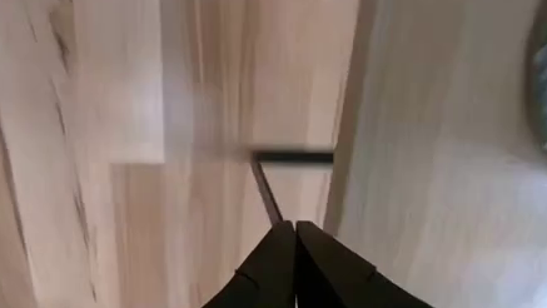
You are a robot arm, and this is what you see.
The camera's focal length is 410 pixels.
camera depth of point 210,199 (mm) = 267
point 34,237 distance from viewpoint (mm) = 254
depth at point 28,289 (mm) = 265
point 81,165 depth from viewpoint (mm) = 244
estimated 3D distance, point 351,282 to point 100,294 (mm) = 259
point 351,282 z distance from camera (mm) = 70
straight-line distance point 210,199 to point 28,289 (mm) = 140
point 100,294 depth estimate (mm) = 277
